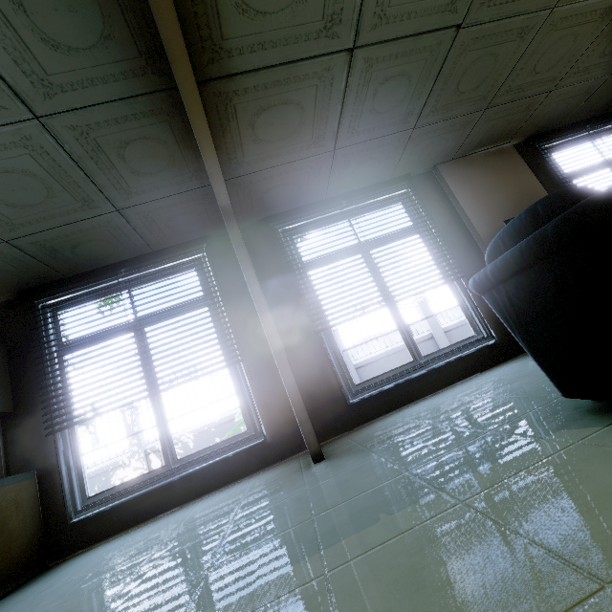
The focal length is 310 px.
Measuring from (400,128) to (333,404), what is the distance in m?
3.18

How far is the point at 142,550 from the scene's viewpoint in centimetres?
208

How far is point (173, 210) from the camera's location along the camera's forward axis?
3.27 m

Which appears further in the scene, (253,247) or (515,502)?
(253,247)

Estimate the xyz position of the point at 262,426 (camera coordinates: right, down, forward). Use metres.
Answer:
(-0.47, 1.29, 3.27)

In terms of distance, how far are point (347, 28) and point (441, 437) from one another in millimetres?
2893

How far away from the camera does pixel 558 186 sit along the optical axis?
4.54 m

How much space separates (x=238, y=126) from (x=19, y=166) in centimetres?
166

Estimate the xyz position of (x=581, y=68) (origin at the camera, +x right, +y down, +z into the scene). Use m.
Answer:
(3.32, -2.86, 3.68)

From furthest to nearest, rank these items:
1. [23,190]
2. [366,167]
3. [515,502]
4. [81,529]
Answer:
1. [366,167]
2. [81,529]
3. [23,190]
4. [515,502]

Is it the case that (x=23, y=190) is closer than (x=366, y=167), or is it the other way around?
(x=23, y=190)

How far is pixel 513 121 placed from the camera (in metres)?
4.16

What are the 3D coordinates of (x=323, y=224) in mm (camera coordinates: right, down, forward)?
(234, -1081, 4047)

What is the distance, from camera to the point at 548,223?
1.13 meters

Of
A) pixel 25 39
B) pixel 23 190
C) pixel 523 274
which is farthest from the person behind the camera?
pixel 23 190

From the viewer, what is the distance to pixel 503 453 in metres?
1.27

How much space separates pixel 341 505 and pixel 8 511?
120 inches

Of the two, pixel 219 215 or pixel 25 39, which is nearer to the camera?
pixel 25 39

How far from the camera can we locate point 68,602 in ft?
5.41

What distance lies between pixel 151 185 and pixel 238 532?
9.34 feet

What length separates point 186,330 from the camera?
3516mm

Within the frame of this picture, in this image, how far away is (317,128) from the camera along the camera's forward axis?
2988 mm

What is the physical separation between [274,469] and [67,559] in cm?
200
